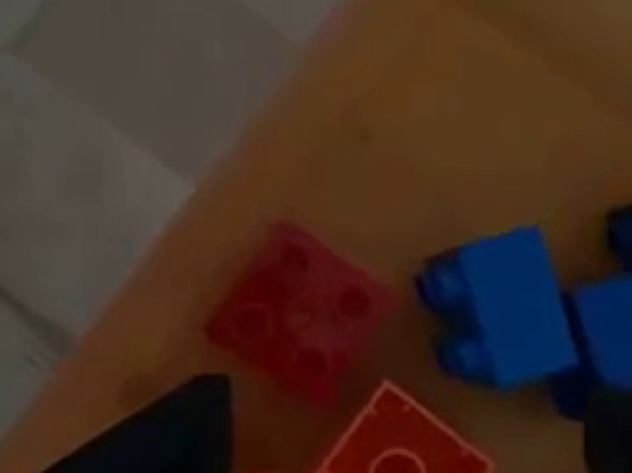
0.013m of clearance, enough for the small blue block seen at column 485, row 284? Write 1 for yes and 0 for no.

0

